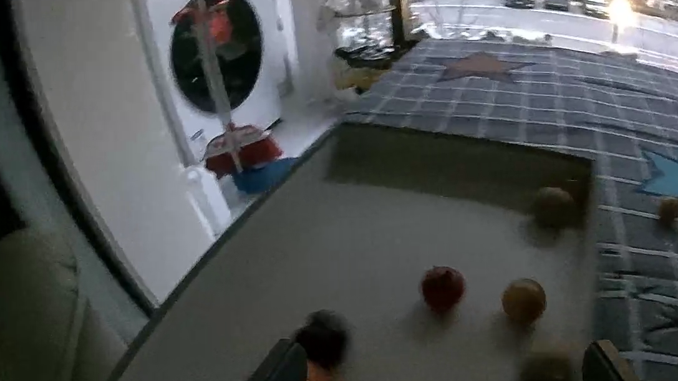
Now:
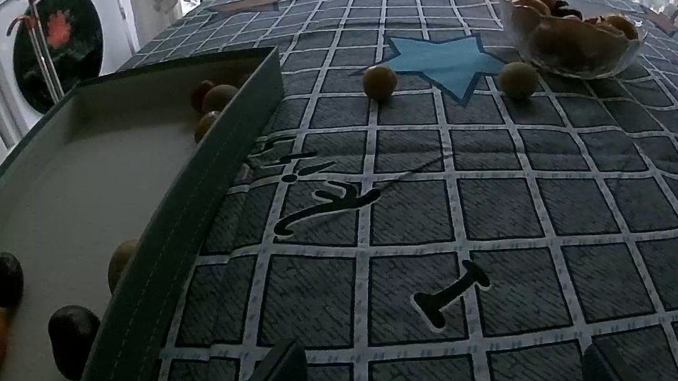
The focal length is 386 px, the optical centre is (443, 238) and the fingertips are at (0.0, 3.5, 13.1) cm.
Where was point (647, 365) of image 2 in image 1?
out of view
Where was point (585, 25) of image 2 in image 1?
out of view
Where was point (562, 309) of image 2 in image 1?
out of view
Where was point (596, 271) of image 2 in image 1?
out of view
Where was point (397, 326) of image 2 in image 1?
out of view
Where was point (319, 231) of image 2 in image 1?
[665, 344]
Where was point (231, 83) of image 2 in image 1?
[559, 187]
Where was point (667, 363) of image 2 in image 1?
out of view
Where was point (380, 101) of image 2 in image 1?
[666, 226]
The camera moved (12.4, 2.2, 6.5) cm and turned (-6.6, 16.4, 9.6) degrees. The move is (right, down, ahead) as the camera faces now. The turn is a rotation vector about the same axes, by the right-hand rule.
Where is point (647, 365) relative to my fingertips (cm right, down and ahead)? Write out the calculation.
Same point in image 1: out of view, so can't triangulate
Depth ≈ 12.4 cm
Right of the camera ≈ 7.6 cm
Down from the camera ≈ 4.7 cm
From the fingertips = (right, down, depth) - fingertips = (7.6, 4.7, 12.4) - (0.0, 3.5, 13.1) = (7.6, 1.2, -0.7) cm
Between the fingers? no
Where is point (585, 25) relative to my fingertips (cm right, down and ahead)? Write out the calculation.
Same point in image 1: out of view, so can't triangulate
Depth ≈ 23.6 cm
Right of the camera ≈ 10.4 cm
Down from the camera ≈ -15.5 cm
From the fingertips = (right, down, depth) - fingertips = (10.4, -15.5, 23.6) - (0.0, 3.5, 13.1) = (10.4, -19.0, 10.5) cm
Between the fingers? no
